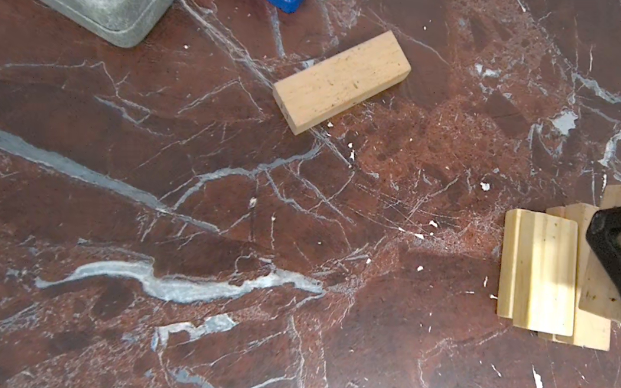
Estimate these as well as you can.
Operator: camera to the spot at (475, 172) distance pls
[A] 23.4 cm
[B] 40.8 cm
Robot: [A] 23.4 cm
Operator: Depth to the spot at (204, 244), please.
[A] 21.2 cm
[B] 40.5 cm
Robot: [A] 21.2 cm
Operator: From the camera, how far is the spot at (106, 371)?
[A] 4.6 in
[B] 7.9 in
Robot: [B] 7.9 in
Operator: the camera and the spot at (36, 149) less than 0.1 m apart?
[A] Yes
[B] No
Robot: [B] No
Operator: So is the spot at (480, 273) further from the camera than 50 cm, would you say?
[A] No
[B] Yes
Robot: [A] No
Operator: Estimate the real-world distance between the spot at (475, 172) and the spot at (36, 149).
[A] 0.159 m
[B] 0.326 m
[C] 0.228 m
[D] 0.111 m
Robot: [C] 0.228 m
